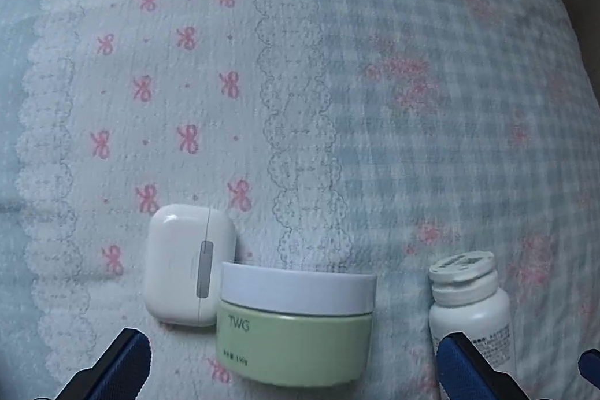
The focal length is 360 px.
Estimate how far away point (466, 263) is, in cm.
17.6
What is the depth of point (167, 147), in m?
0.174
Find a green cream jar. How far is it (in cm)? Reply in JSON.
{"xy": [289, 328], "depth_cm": 12.7}
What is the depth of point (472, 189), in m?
0.208
